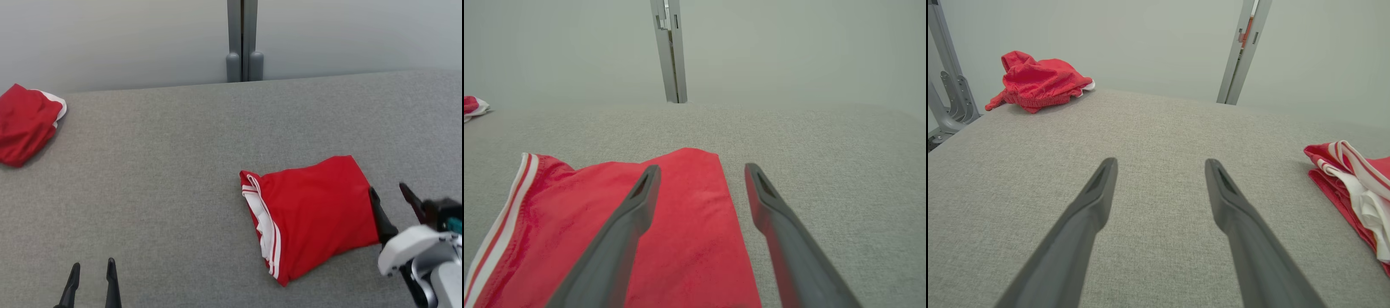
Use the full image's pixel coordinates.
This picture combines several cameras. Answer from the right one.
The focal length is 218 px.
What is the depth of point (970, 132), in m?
0.32
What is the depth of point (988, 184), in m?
0.23
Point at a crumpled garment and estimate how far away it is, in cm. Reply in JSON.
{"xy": [1041, 82], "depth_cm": 35.4}
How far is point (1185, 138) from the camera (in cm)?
33.1
